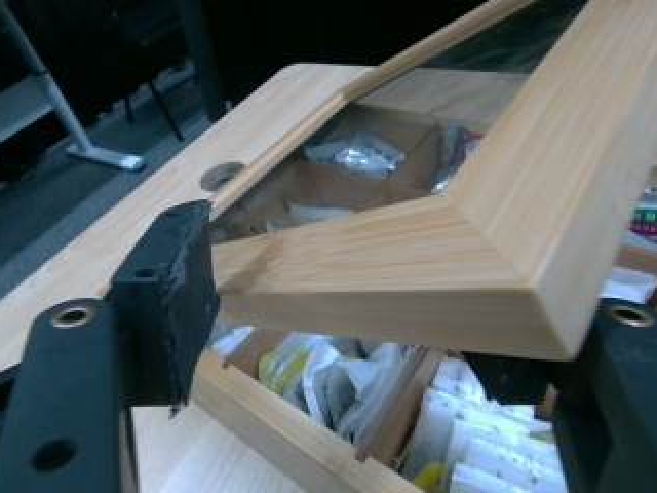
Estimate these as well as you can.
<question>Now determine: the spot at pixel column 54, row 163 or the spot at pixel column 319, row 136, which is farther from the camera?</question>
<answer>The spot at pixel column 54, row 163 is deeper.</answer>
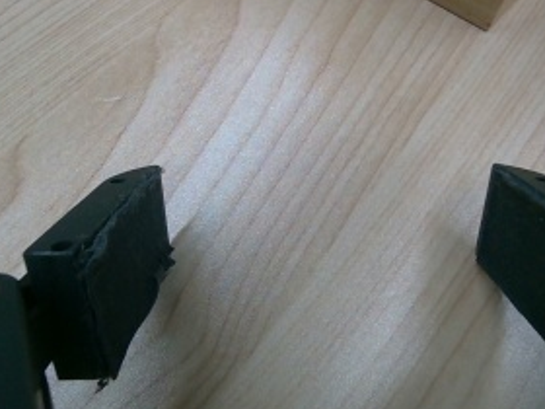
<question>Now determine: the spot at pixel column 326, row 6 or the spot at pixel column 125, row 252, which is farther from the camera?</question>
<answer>The spot at pixel column 326, row 6 is deeper.</answer>
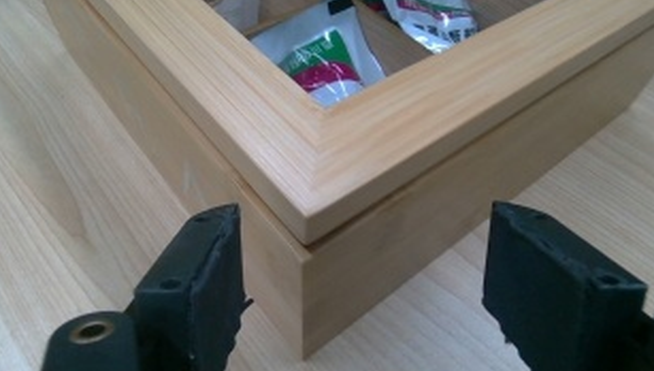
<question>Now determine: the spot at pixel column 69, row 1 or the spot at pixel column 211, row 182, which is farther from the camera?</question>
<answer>The spot at pixel column 69, row 1 is deeper.</answer>
